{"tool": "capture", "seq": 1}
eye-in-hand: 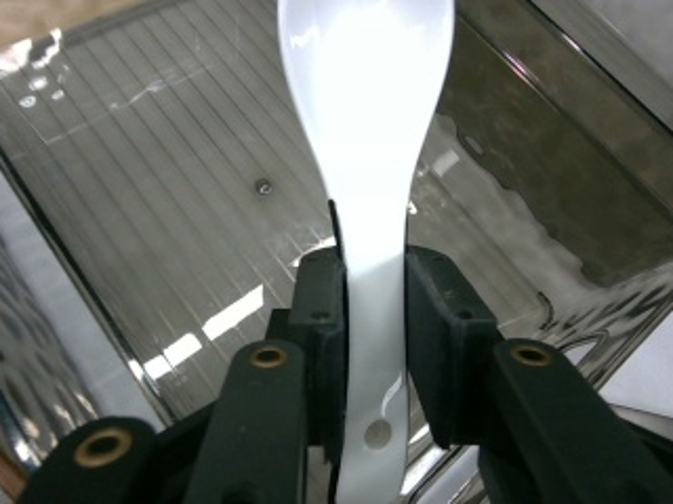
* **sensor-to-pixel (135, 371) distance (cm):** 17.1
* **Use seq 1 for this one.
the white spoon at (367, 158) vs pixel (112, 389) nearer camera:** white spoon at (367, 158)
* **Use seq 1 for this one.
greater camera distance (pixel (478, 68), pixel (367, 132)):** pixel (478, 68)
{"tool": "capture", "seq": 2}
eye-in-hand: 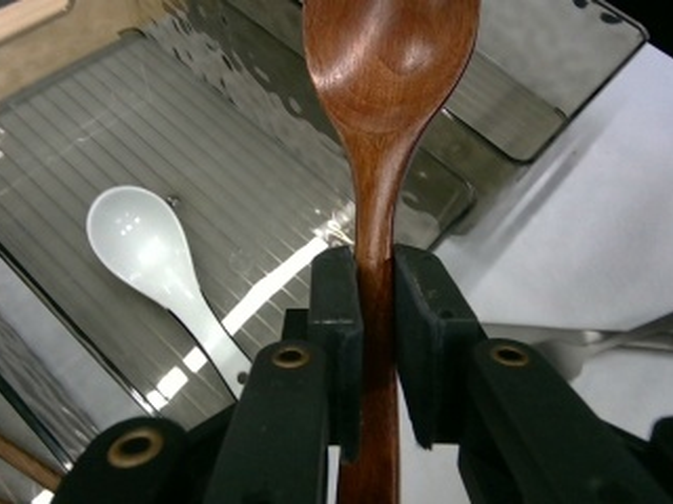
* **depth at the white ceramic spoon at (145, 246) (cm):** 22.9
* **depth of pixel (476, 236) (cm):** 28.2
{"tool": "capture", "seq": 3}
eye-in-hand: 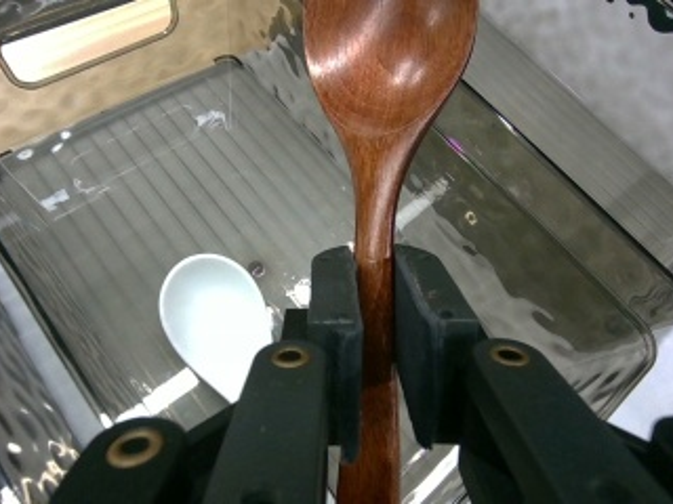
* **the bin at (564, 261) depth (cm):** 16.8
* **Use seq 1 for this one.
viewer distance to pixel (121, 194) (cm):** 19.6
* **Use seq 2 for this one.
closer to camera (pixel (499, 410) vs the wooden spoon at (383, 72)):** pixel (499, 410)
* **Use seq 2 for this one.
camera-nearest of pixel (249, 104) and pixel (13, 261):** pixel (13, 261)
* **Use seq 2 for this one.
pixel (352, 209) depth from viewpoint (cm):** 27.6
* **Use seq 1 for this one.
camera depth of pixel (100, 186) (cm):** 19.6
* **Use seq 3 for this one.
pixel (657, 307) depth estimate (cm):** 17.9
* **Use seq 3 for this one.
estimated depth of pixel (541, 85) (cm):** 31.7
